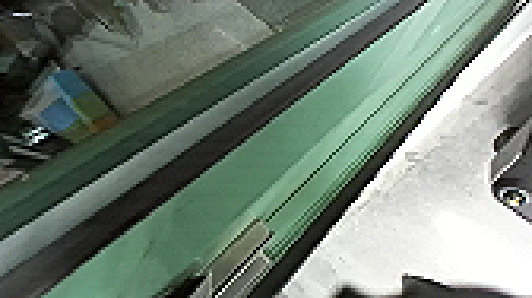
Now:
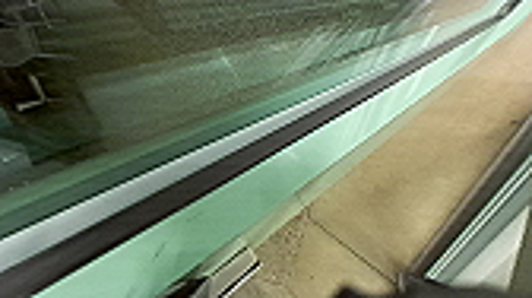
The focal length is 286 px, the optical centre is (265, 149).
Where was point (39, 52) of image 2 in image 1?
out of view
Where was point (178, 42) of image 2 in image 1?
out of view
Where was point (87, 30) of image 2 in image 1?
out of view
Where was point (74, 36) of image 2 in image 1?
out of view
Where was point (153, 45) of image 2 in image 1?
out of view
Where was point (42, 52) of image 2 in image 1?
out of view
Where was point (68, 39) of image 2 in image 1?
out of view
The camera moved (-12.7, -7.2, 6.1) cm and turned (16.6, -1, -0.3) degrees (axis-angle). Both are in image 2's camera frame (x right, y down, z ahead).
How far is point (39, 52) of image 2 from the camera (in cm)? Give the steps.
In image 1: out of view, so can't triangulate
Estimated depth ≈ 9.1 cm
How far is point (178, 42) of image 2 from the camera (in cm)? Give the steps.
In image 1: out of view, so can't triangulate
Estimated depth ≈ 12.7 cm
